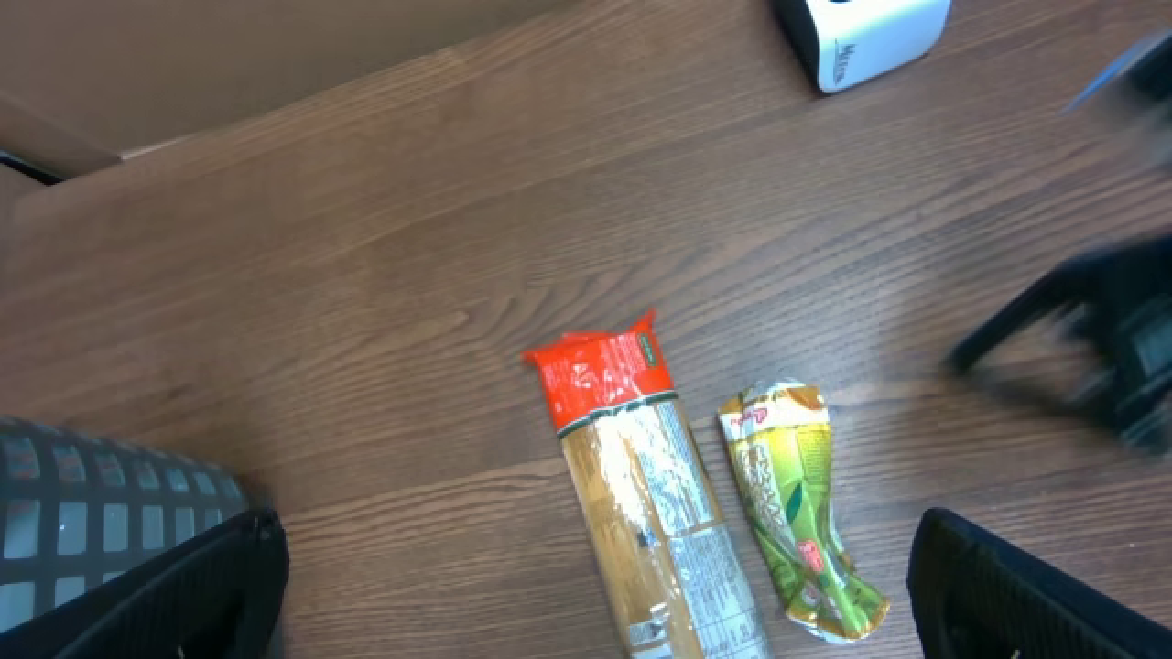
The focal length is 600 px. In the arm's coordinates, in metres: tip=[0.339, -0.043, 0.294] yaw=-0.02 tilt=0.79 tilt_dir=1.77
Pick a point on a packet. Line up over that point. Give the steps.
Packet: pixel (669, 566)
Spot straight below the gripper: (683, 527)
Offset right in the image ≈ -0.010 m
Offset up in the image ≈ -0.021 m
Image right, in the arm's axes = (cos(yaw), sin(yaw)) = (cos(-0.02), sin(-0.02)) = (1.000, -0.020)
Image up, in the arm's axes = (-sin(yaw), cos(yaw)) = (0.020, 1.000)
Move = offset right × image right + offset up × image up = -0.010 × (1.000, -0.020) + (-0.021) × (0.020, 1.000) = (-0.010, -0.021) m
Target = tip + move = (0.339, -0.043) + (-0.010, -0.021) = (0.329, -0.064) m
Length of the move = √((-0.010)² + (-0.021)²) = 0.023 m
Lined up before moving (within 0.02 m)? 0.023 ≥ 0.02, so no
